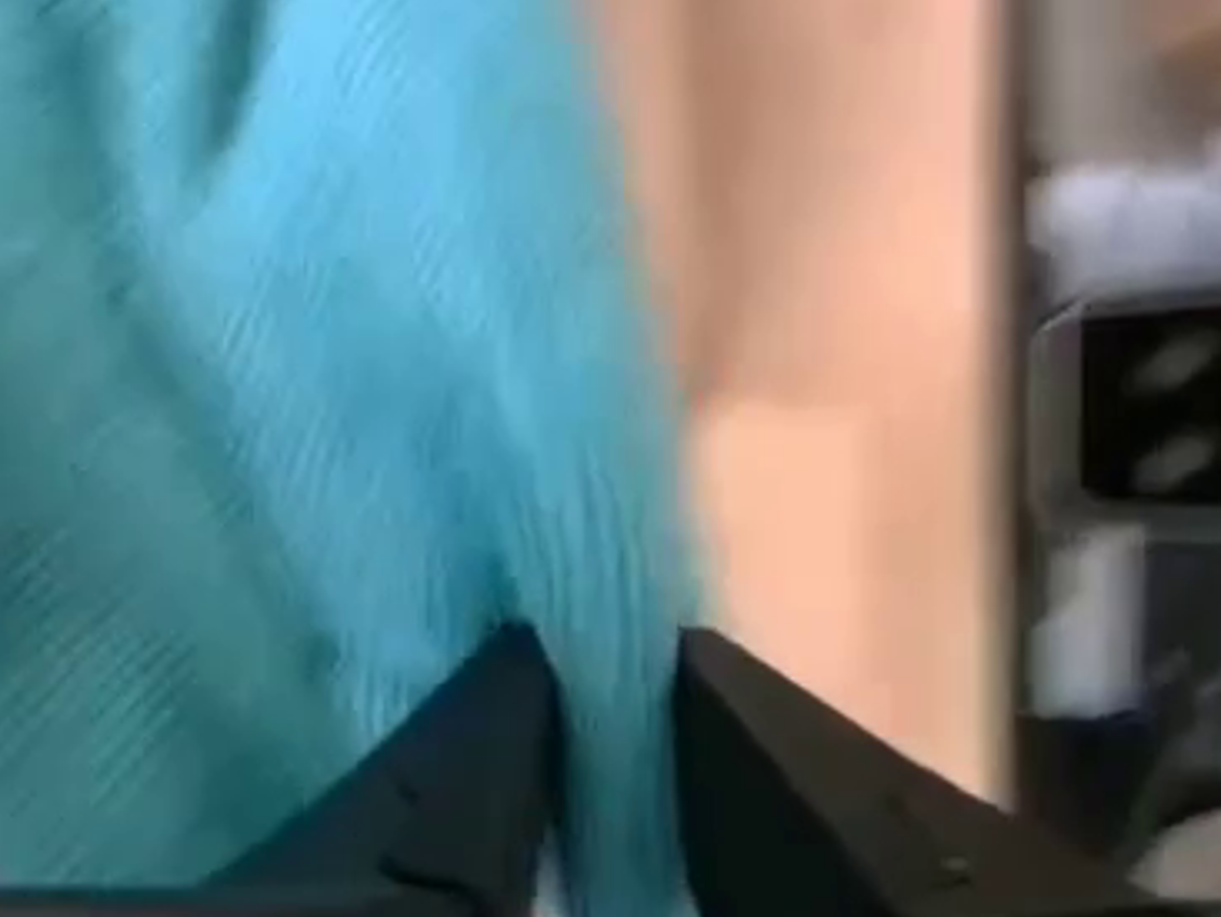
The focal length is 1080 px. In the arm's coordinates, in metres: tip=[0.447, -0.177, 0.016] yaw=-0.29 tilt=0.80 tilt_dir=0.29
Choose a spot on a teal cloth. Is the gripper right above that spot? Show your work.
Teal cloth: at (585, 605)
Spot straight below the gripper: (452, 661)
Offset right in the picture ≈ -0.009 m, after correcting for the viewing angle (in raw pixels, the point is right of the landing spot)
Offset up in the picture ≈ 0.008 m
Picture right, in the arm's axes = (cos(yaw), sin(yaw)) = (cos(-0.29), sin(-0.29)) = (0.958, -0.286)
Picture up, in the arm's axes = (-sin(yaw), cos(yaw)) = (0.286, 0.958)
Move = offset right × picture right + offset up × picture up = -0.009 × (0.958, -0.286) + 0.008 × (0.286, 0.958) = (-0.006, 0.010) m
New position = tip + move = (0.447, -0.177) + (-0.006, 0.010) = (0.441, -0.167) m
Length of the move = √((-0.006)² + 0.010²) = 0.012 m
Lined up (within 0.02 m)? 0.012 < 0.02, so yes
